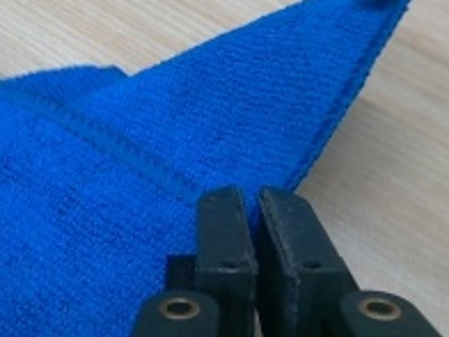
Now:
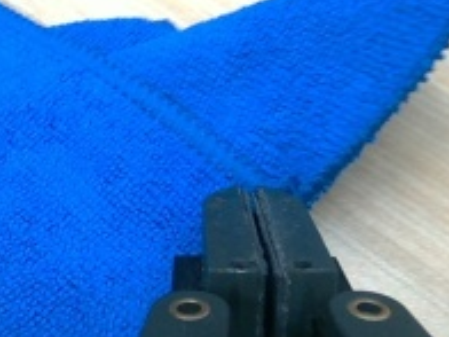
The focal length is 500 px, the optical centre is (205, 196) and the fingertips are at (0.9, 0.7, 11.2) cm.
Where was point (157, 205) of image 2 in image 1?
[108, 225]
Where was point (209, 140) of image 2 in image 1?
[158, 168]
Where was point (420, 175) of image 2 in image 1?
[351, 197]
